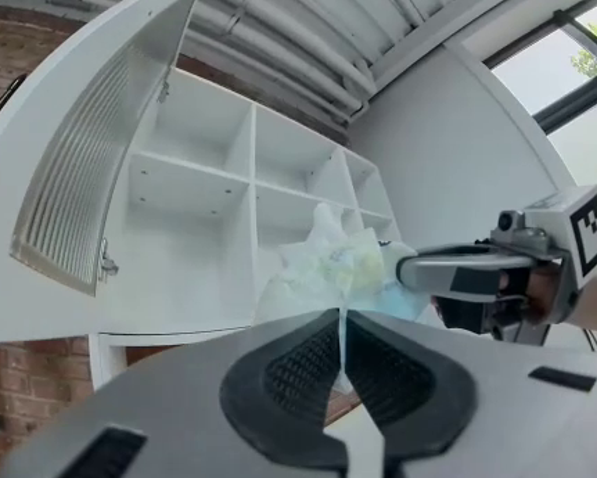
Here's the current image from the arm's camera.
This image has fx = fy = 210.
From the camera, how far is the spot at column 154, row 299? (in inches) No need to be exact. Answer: Approx. 20 inches
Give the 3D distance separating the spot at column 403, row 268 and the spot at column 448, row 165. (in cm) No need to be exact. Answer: Approx. 120 centimetres
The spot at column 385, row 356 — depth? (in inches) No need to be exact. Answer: Approx. 3 inches
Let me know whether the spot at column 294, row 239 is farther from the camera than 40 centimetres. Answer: Yes
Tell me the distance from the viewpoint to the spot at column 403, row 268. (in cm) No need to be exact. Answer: Approx. 15 centimetres
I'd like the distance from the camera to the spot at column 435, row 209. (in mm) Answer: Approx. 1024 millimetres
